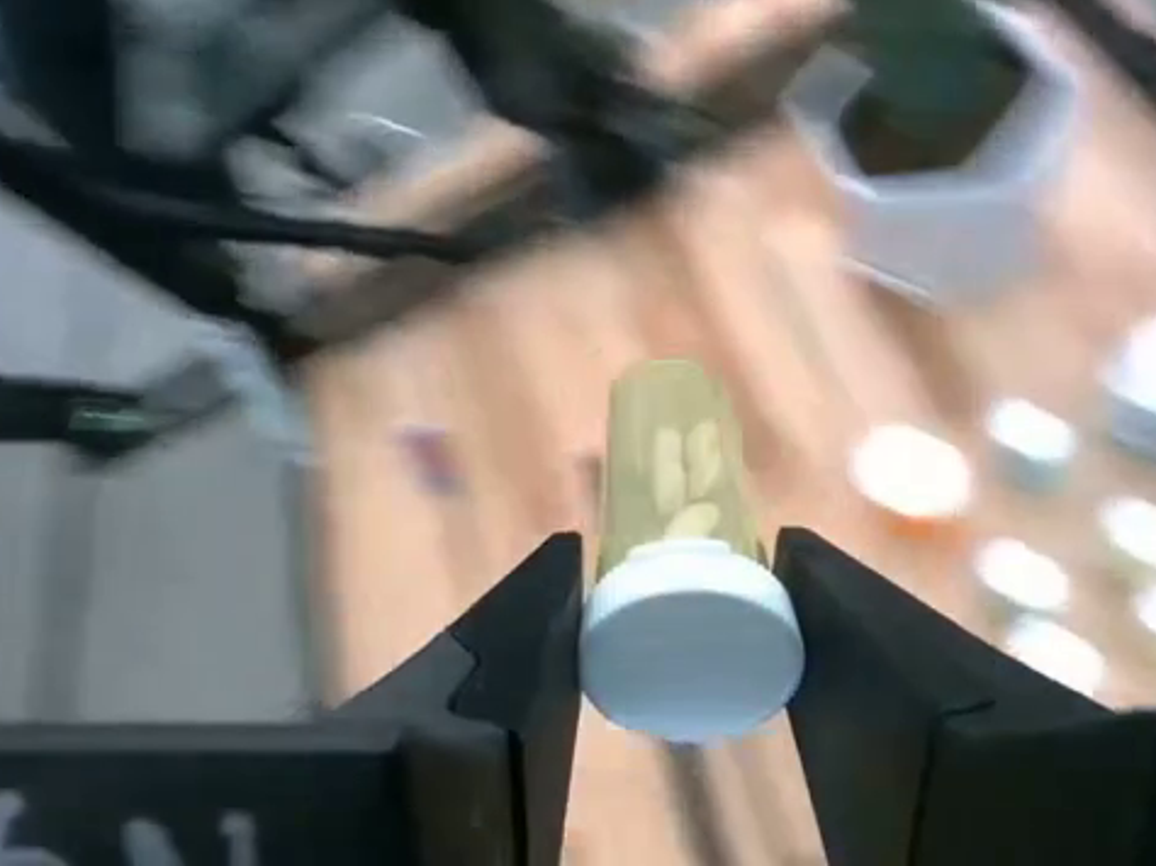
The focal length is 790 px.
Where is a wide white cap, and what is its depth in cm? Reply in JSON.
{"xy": [692, 638], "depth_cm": 8.6}
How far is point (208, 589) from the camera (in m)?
0.750
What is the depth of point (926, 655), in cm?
6.9
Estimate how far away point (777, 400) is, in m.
0.575
